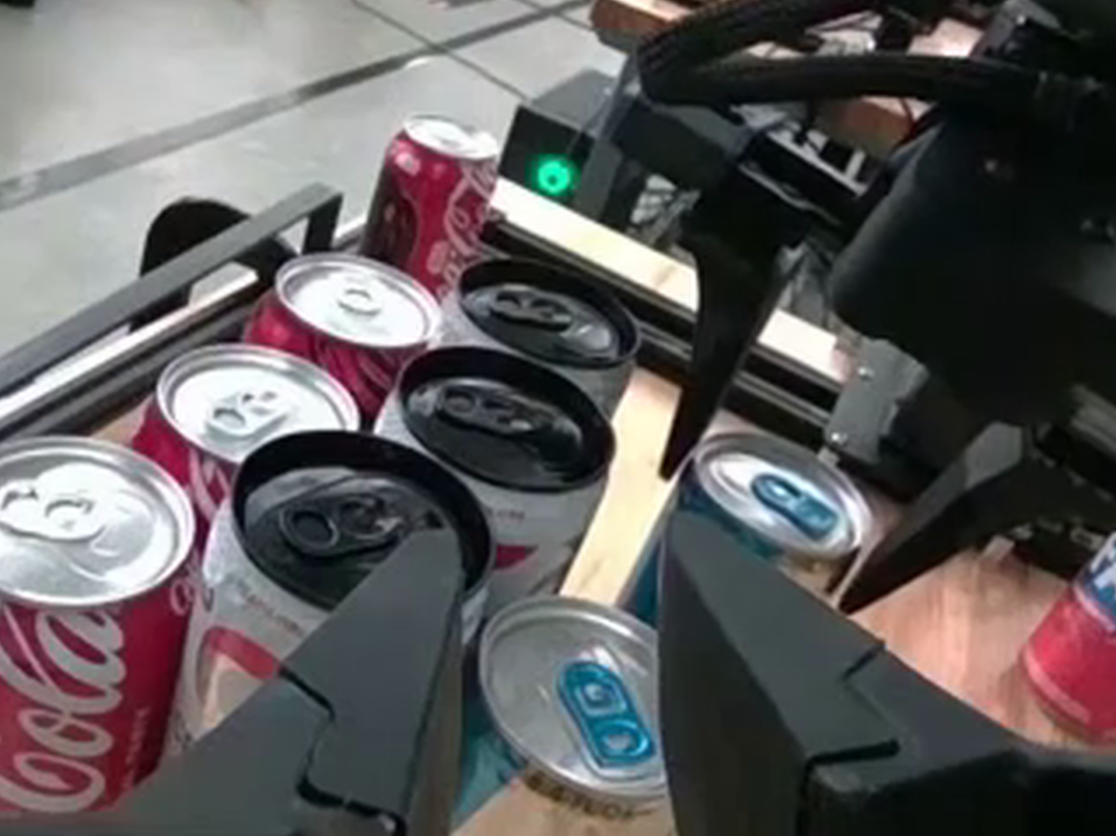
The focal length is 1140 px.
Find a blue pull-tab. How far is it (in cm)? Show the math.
Location: (596, 697)
Endpoints: (579, 663), (630, 766)
Apparent span = √((630 - 579)² + (766 - 663)²) = 115 px
Real span ≈ 2.3 cm
Depth = focal length × real span / apparent span = 1140 × 2.3 / 115 = 22.8 cm
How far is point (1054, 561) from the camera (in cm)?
66.4
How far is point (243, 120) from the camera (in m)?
3.168
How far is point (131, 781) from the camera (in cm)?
26.3
